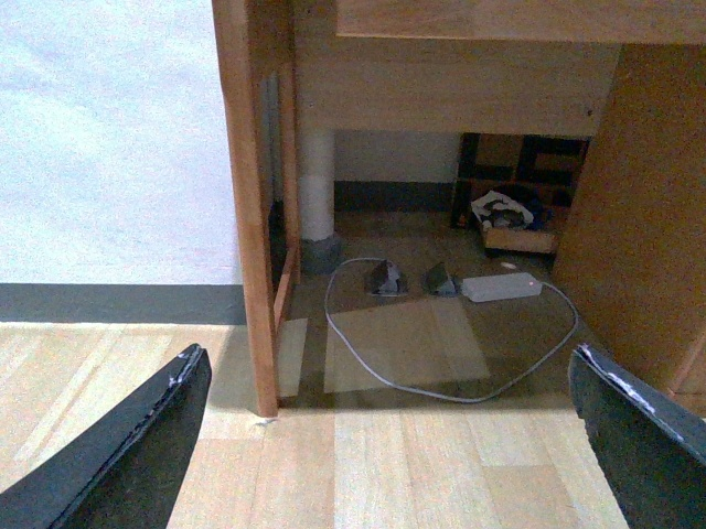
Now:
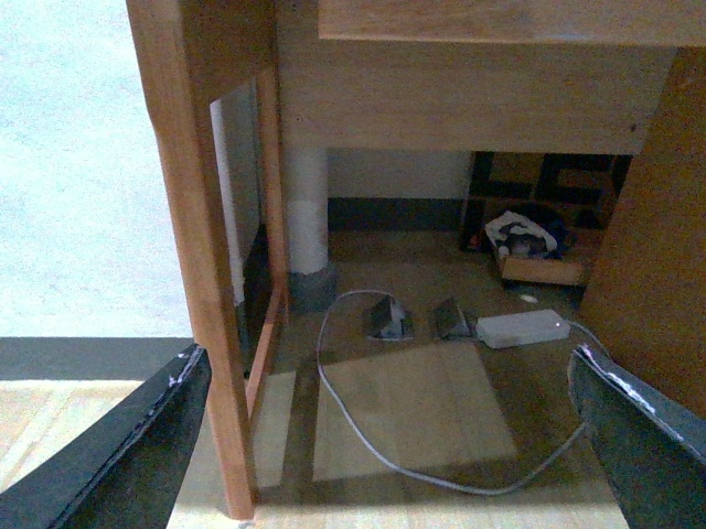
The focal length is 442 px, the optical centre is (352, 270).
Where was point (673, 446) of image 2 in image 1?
on the gripper
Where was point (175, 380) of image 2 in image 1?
on the gripper
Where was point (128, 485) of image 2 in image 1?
on the gripper
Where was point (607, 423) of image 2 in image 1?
on the gripper
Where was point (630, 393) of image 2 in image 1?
on the gripper
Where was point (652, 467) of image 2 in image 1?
on the gripper
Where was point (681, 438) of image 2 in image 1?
on the gripper
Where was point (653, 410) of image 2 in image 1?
on the gripper
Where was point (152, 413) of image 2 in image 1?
on the gripper
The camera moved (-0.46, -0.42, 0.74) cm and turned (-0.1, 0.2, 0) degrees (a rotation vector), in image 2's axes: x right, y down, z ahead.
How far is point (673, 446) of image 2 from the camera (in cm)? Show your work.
In image 1: it moves with the camera, so can't triangulate
Depth by eye: about 7.2 cm
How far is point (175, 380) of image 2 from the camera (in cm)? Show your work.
In image 1: it moves with the camera, so can't triangulate
Depth by eye: about 8.5 cm
